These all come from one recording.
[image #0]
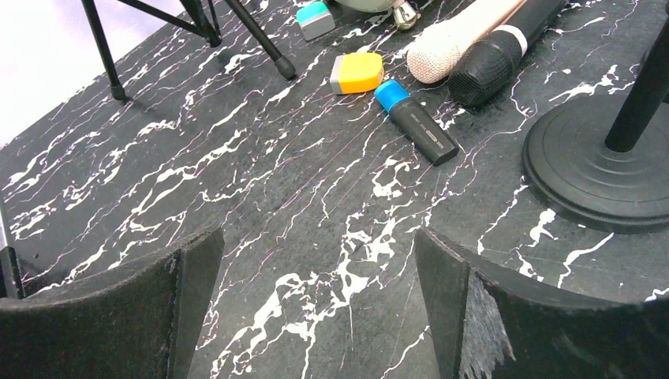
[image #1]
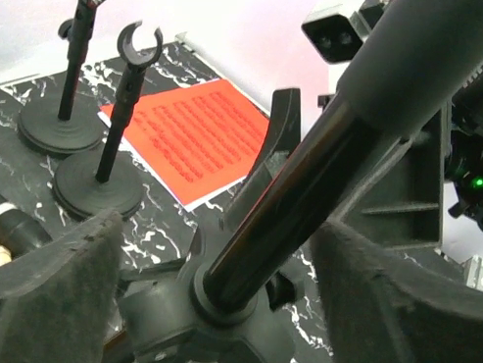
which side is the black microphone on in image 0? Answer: right
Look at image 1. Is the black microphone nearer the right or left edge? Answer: left
